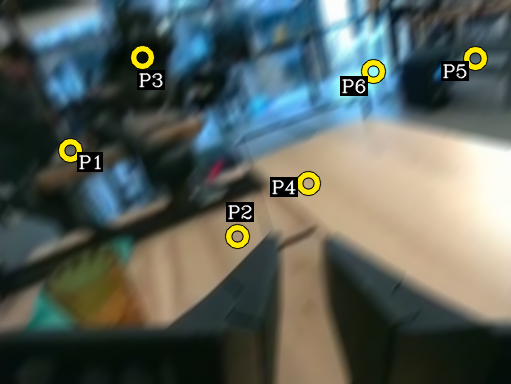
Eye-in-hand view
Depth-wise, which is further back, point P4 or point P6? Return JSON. {"value": "point P6"}
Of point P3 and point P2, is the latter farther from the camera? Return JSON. {"value": true}
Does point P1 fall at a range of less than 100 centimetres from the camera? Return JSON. {"value": false}
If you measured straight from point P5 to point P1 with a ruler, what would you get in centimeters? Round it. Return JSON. {"value_cm": 361}
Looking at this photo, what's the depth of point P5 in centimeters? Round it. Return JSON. {"value_cm": 327}
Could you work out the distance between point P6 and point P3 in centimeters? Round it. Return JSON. {"value_cm": 468}
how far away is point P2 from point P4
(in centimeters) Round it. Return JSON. {"value_cm": 28}
